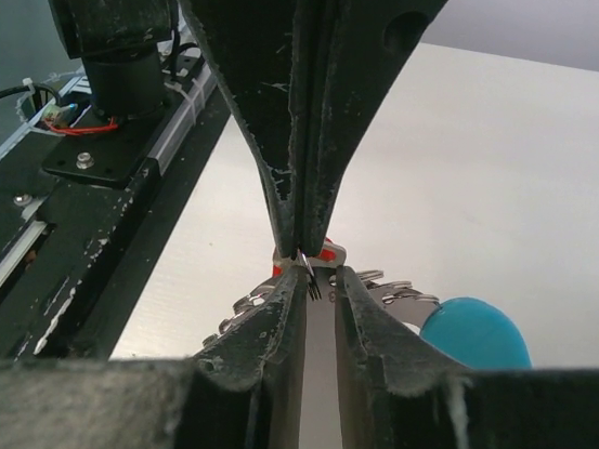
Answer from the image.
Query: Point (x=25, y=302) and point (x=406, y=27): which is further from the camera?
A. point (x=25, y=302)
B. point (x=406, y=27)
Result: A
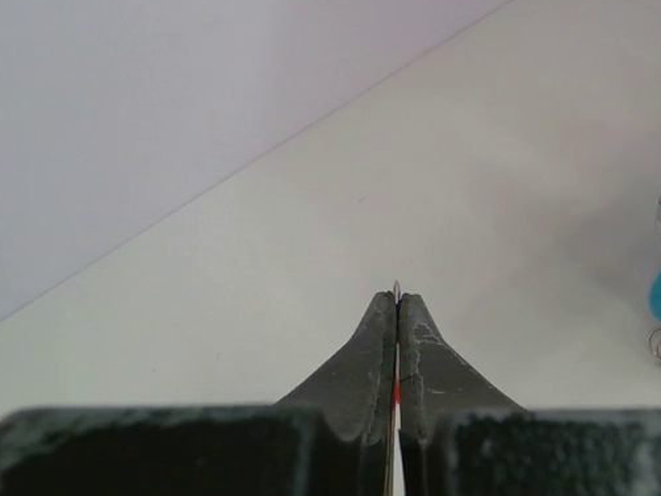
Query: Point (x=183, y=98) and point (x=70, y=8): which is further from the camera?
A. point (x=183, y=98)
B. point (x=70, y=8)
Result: A
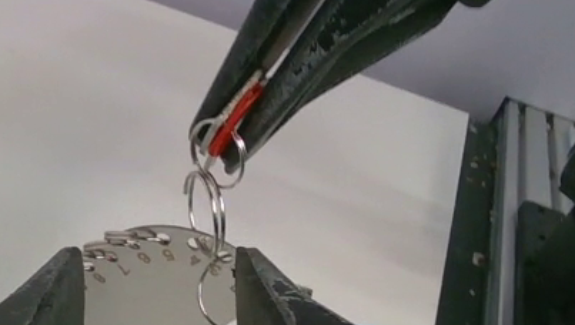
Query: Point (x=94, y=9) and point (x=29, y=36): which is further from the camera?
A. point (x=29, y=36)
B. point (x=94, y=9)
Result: B
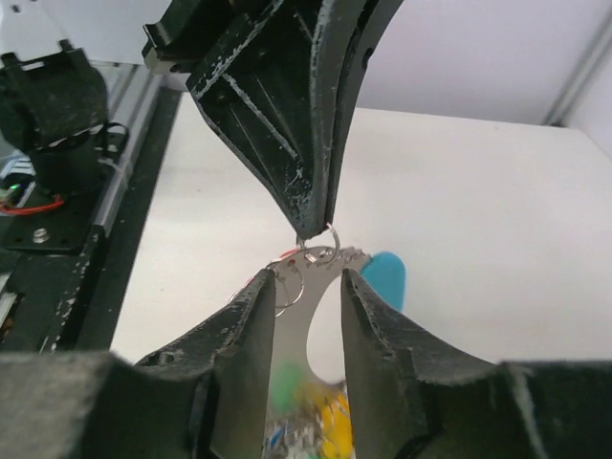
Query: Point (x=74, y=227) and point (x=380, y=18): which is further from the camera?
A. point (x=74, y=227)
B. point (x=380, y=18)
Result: A
